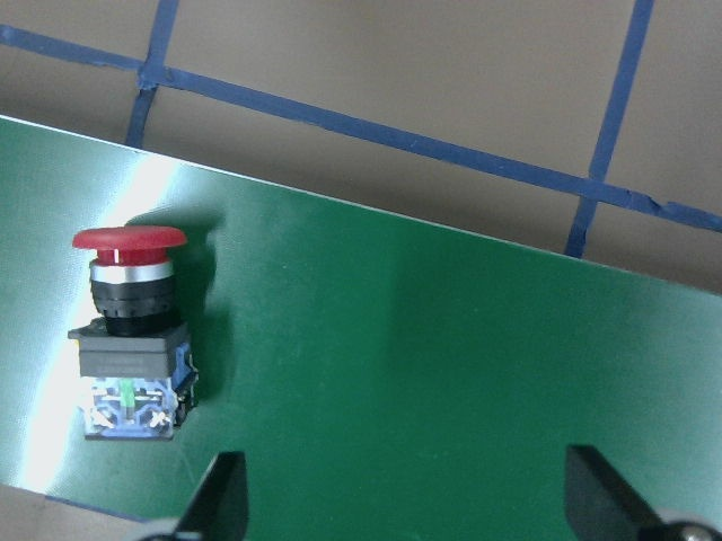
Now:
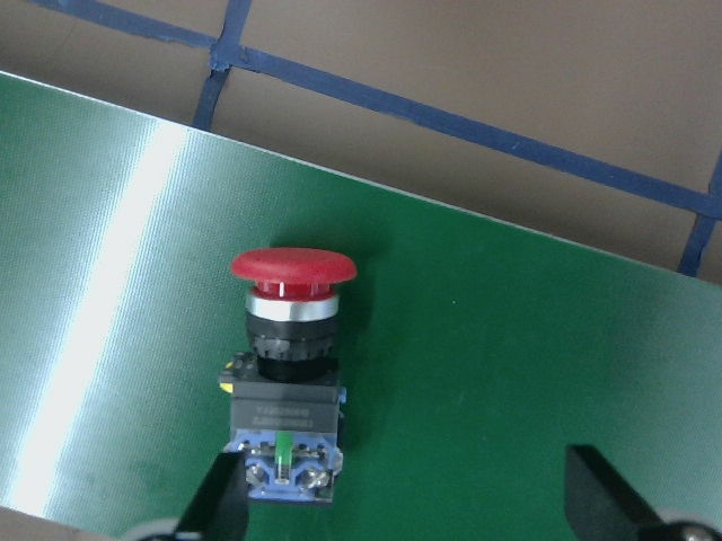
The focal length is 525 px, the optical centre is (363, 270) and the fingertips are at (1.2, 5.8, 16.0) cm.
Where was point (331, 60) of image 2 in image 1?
[246, 75]
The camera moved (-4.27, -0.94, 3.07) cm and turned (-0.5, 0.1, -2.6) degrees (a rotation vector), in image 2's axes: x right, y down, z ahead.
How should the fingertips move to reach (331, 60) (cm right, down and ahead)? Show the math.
Same point in image 1: (246, 75)
Lens distortion: small
With the camera's turn undone = (246, 75) rotated by (0.5, -0.1, 2.6) degrees = (254, 65)
Disparity in x = 254 - 331 = -77 px
Pixels from centre = 254 - 363 = -109 px
Depth = (focal length * move right - pixels from centre * move ahead) / disparity = (525 * (-4.27) - (-109) * 3.07) / (-77) = (-2241.75 - (-334.63)) / (-77) = -1907.12 / (-77) = 24.8 cm
Right of the camera = (x - centre x) * depth / focal length = (331 - 363) * 24.8 / 525 = -1.5 cm
Down from the camera = (y - centre y) * depth / focal length = (60 - 270) * 24.8 / 525 = -9.9 cm
From the fingertips = (right, down, depth) - fingertips = (-1.5, -9.9, 24.8) - (1.2, 5.8, 16.0) = (-2.7, -15.7, 8.8) cm
Between the fingers? no
